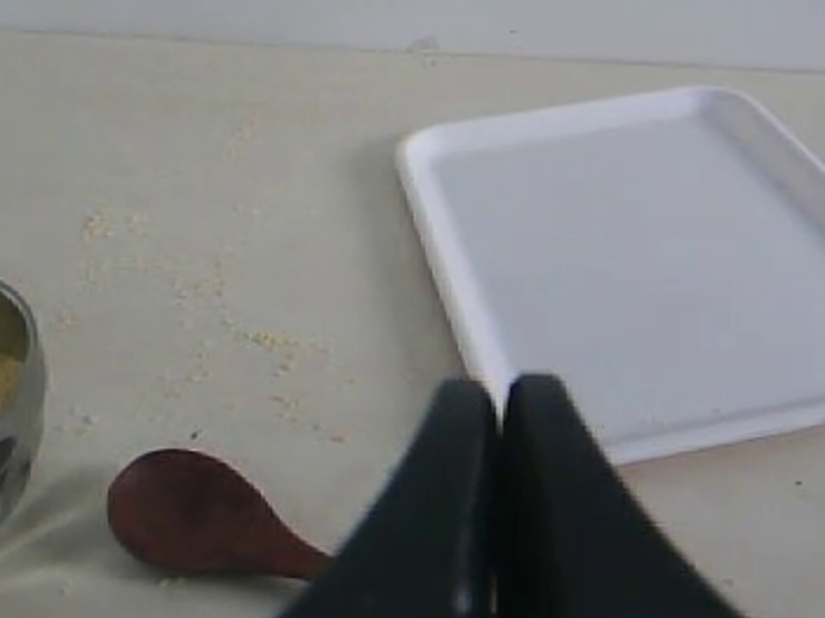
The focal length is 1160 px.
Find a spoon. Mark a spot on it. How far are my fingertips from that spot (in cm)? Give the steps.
Where the fingertips would meet: at (500, 458), depth ≈ 12.0 cm
Spoon: at (189, 515), depth ≈ 37.4 cm
Forward = object depth - fingertip depth = 37.4 - 12.0 = 25.4 cm
Right of the fingertips ≈ -10.1 cm
Down from the fingertips ≈ 8.6 cm
Distance = √(forward² + right² + down²) = √(25.4² + (-10.1)² + 8.6²) = 28.7 cm
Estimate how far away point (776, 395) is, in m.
0.430
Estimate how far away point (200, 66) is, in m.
0.716
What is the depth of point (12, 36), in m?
0.768
